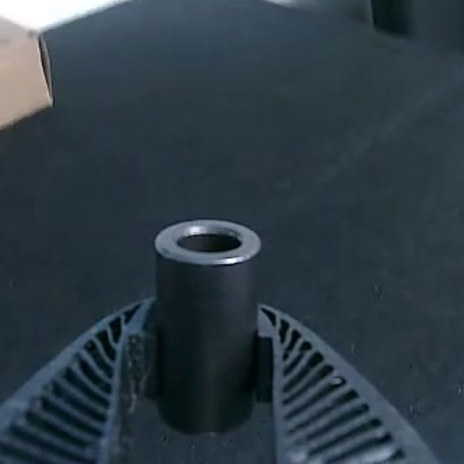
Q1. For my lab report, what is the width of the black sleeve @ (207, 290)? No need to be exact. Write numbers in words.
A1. two centimetres

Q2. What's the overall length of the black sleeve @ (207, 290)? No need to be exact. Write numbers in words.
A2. four centimetres

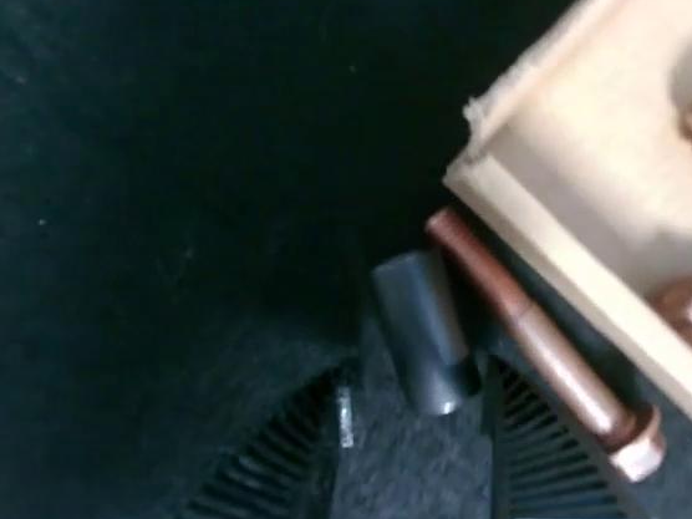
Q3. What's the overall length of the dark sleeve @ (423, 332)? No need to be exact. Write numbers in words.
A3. four centimetres

